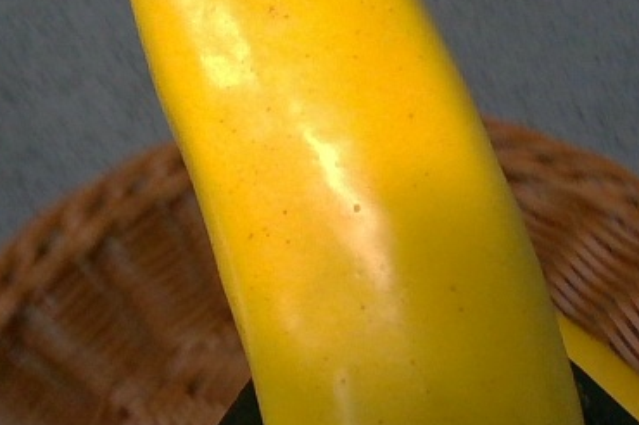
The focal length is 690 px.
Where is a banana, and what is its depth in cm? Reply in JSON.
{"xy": [380, 270], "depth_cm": 6.7}
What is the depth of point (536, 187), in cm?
21.8
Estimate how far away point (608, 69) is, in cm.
35.0
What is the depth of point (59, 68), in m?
0.311
